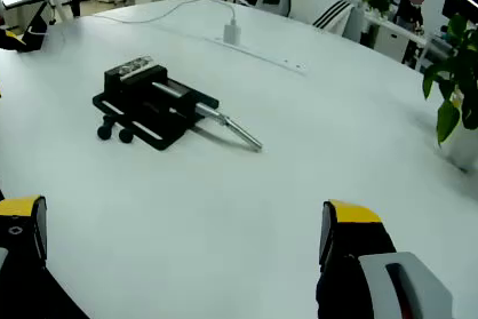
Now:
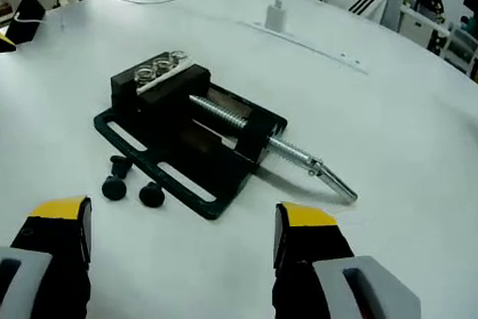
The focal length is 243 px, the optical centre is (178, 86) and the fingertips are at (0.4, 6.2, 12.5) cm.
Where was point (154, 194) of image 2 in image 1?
[127, 134]
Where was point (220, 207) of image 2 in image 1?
[166, 144]
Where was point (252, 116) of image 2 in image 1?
[189, 94]
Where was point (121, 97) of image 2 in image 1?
[110, 85]
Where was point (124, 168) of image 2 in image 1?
[111, 122]
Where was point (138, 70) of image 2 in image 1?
[122, 67]
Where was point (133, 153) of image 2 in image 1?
[116, 116]
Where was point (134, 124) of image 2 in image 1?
[117, 100]
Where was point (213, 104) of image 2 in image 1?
[165, 86]
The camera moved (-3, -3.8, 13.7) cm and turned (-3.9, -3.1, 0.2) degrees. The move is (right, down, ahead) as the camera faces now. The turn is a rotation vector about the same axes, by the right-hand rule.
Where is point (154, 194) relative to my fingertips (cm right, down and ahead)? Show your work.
Match in image 1: (127, 134)
Lens distortion: too large to triangulate
Estimated depth ≈ 16.2 cm
Right of the camera ≈ -1.8 cm
Down from the camera ≈ 7.8 cm
Offset = (right, down, depth) - fingertips = (-1.8, 7.8, 16.2) - (0.4, 6.2, 12.5) = (-2.2, 1.6, 3.7) cm
Between the fingers? no
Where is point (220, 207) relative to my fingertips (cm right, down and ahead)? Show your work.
Match in image 1: (166, 144)
Lens distortion: too large to triangulate
Estimated depth ≈ 15.8 cm
Right of the camera ≈ 3.0 cm
Down from the camera ≈ 8.8 cm
Offset = (right, down, depth) - fingertips = (3.0, 8.8, 15.8) - (0.4, 6.2, 12.5) = (2.6, 2.6, 3.3) cm
Between the fingers? no
